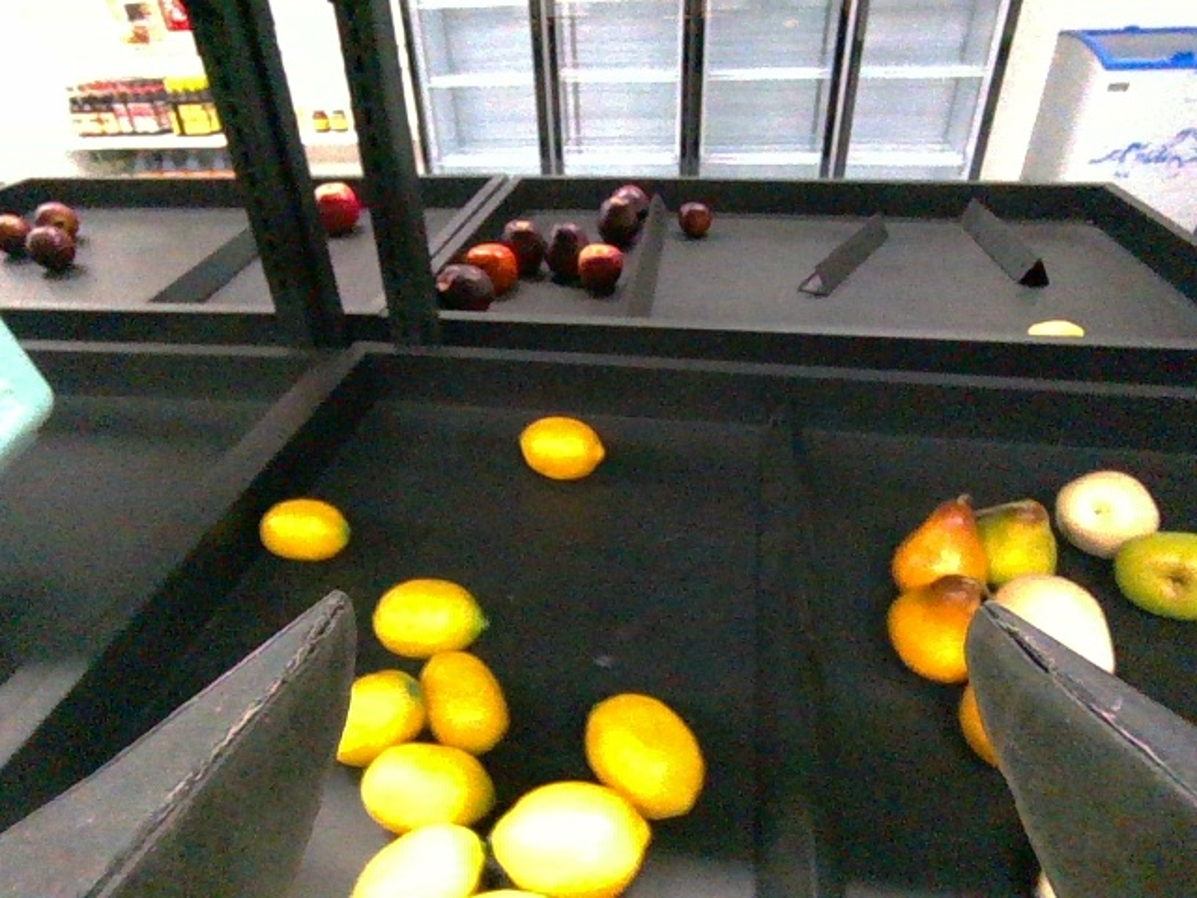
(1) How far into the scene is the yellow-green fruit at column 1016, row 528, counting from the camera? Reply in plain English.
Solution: Close to 61.3 cm.
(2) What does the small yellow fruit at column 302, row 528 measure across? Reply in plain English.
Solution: 7.9 cm wide.
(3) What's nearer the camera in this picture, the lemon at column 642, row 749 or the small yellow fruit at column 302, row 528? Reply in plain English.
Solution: The lemon is in front.
